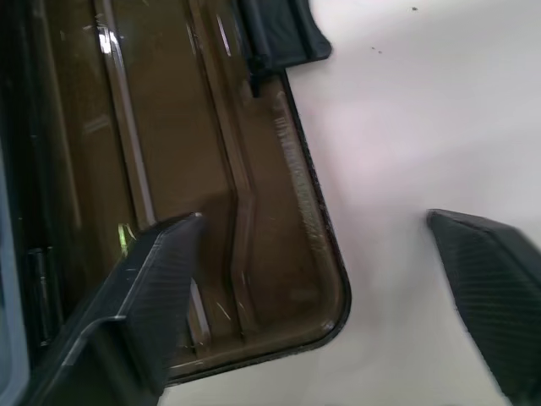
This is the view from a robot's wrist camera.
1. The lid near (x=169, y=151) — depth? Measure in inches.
4 in.
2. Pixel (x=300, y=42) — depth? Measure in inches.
4 in.
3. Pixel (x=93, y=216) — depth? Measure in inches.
4 in.
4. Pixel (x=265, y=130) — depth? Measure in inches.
4 in.
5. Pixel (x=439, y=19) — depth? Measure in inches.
4 in.
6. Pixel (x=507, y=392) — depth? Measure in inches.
3 in.
